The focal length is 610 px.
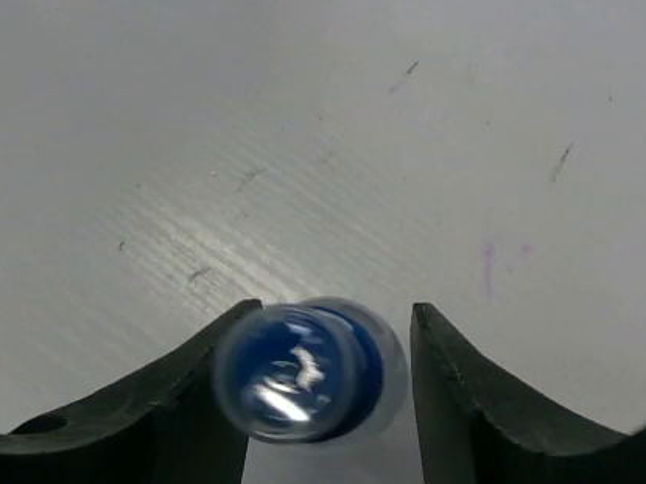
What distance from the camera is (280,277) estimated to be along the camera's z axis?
20.6 cm

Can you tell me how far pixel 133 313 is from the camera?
20.4 cm

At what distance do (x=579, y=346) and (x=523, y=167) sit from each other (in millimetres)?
65

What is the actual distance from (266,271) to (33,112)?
101mm

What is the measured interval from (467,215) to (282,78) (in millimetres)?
83

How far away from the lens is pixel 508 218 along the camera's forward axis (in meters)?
0.210

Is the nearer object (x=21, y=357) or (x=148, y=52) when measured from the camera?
(x=21, y=357)

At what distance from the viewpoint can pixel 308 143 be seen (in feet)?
0.709

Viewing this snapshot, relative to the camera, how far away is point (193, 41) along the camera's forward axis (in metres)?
0.225

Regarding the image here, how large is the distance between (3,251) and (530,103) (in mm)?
190

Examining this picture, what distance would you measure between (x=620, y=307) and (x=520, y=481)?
0.565 ft

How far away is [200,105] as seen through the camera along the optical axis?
8.65 inches

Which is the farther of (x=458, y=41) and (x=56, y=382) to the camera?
(x=458, y=41)

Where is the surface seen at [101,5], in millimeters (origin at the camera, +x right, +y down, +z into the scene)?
(-81, -87, 228)

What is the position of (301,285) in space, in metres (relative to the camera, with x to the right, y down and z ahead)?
(-0.007, 0.015, 0.206)

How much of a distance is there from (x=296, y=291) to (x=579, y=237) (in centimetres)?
10.0

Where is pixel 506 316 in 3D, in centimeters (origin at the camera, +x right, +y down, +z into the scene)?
(6.2, 2.5, 20.3)

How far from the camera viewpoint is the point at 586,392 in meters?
0.197

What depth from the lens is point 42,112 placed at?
220mm

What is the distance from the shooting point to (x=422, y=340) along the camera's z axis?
128 millimetres
